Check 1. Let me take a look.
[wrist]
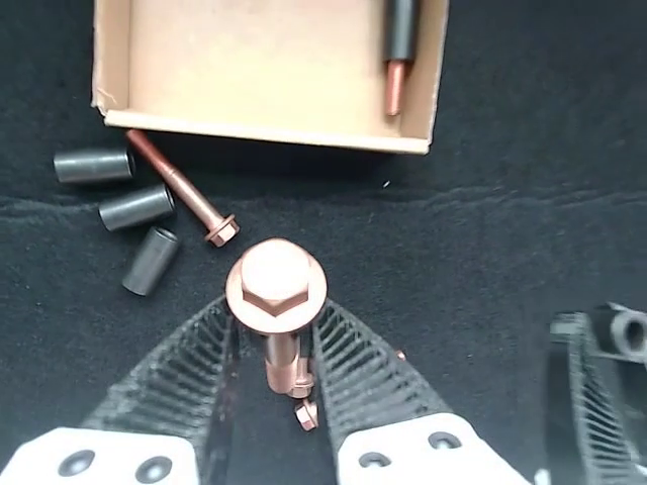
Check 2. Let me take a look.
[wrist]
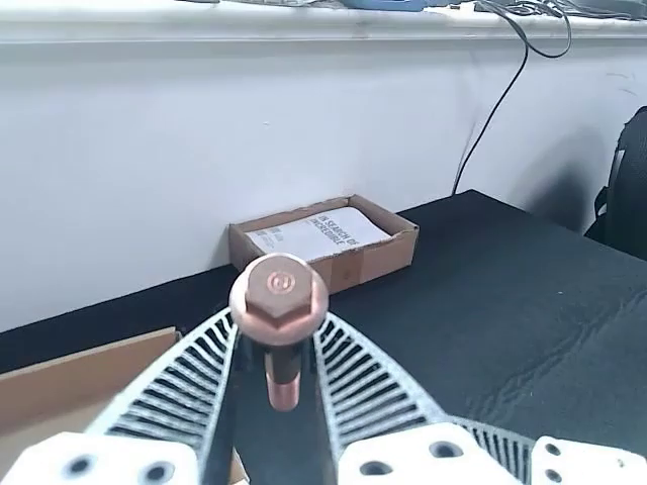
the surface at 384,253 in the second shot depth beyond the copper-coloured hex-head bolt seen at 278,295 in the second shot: 406 mm
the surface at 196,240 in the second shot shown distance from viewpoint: 487 mm
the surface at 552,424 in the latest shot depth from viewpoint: 359 mm
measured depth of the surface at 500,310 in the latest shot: 485 mm
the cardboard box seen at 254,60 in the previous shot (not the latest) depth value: 230 mm
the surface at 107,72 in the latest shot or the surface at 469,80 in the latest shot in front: the surface at 107,72 in the latest shot
